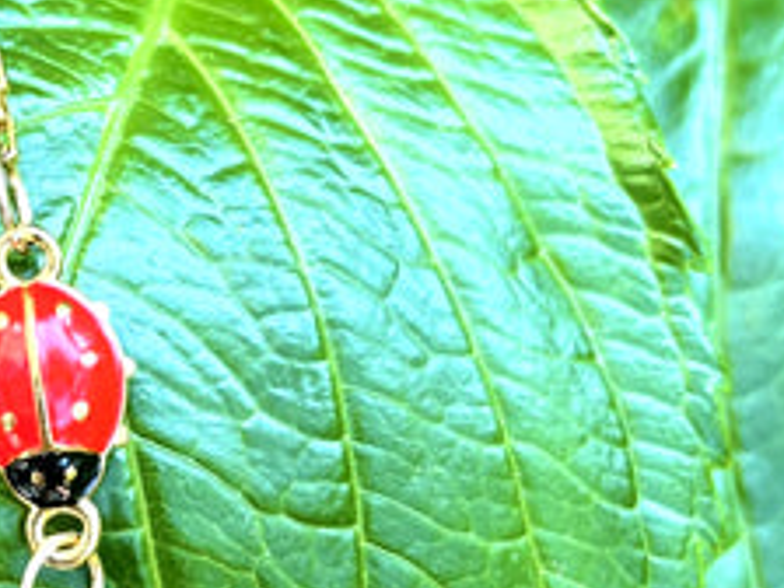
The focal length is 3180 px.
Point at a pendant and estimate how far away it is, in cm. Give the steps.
Pixel: (43, 390)
Edge pixels: (29, 281), (61, 509)
Size in pixels = sqrt((61 - 29)**2 + (509 - 281)**2) = 230 px
Physical size ~ 1.1 cm
Depth = focal length * physical size / size in pixels = 3180 * 1.1 / 230 = 15.2 cm
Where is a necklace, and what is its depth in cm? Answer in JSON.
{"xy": [57, 470], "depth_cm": 15.3}
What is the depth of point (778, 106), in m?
0.176
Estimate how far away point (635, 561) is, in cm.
16.0
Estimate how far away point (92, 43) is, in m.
0.157
